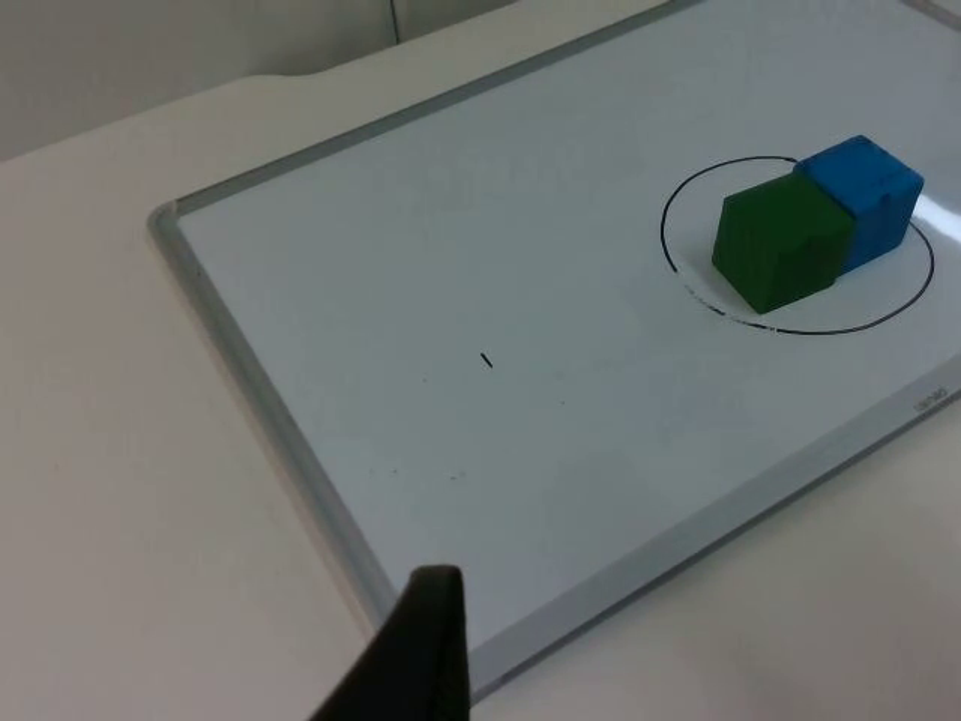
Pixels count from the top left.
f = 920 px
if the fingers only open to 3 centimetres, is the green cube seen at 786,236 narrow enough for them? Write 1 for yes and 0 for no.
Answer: 0
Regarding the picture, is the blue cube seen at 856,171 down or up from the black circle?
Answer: up
